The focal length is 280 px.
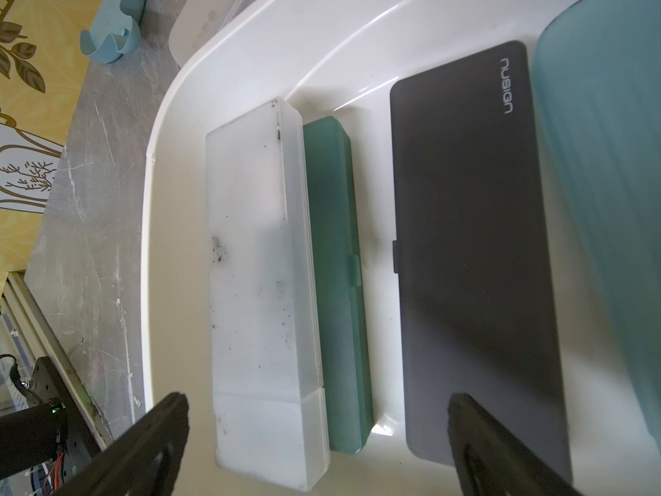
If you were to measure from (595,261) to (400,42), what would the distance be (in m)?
0.153

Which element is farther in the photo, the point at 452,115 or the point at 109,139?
the point at 109,139

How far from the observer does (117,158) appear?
0.352 m

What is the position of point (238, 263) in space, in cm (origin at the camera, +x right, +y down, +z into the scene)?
(-6.1, 0.9, 17.8)

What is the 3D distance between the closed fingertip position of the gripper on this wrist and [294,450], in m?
0.075

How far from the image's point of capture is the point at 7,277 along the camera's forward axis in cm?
46.9

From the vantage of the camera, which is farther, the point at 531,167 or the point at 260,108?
the point at 260,108

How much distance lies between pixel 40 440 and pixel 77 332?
11.6cm

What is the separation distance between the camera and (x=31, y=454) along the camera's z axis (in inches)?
11.75

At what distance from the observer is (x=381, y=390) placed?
181 mm

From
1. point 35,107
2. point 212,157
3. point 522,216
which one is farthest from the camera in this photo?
point 35,107

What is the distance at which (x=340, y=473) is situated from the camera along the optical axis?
0.178 metres

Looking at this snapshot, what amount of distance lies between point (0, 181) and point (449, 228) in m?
0.671

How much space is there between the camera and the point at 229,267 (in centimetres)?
18.1

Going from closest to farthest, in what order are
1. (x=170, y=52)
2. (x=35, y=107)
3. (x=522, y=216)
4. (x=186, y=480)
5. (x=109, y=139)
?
(x=522, y=216)
(x=186, y=480)
(x=170, y=52)
(x=109, y=139)
(x=35, y=107)

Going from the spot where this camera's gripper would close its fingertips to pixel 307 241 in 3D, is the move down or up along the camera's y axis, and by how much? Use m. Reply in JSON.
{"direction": "up", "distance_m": 0.055}

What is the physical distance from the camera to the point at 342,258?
17.8 centimetres

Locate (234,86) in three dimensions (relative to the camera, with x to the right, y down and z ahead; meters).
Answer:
(-0.067, -0.106, 0.191)

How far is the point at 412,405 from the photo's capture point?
0.151m

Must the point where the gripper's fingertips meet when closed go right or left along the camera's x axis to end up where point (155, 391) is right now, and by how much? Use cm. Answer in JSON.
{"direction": "left", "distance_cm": 10.5}

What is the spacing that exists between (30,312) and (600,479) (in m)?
0.680

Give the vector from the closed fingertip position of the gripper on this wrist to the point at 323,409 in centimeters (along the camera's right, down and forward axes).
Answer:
(0.1, 3.8, 7.0)

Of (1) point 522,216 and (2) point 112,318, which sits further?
(2) point 112,318

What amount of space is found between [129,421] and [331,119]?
0.358 metres

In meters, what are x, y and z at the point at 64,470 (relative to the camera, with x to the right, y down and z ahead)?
(-0.327, 0.255, 0.318)

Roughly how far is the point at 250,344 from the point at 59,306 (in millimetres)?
417

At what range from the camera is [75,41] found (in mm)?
433
